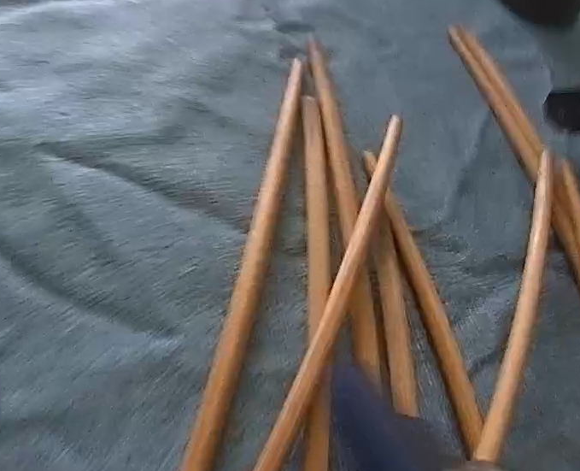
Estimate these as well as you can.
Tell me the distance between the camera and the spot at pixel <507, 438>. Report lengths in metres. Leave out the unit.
0.150
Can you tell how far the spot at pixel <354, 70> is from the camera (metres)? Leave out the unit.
0.231
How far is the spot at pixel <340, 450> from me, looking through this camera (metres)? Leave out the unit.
0.140
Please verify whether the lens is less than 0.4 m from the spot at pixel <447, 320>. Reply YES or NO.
YES.
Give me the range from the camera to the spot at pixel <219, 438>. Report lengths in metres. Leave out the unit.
0.135
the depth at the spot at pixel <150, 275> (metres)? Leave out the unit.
0.159
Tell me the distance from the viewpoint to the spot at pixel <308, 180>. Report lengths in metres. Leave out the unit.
0.188
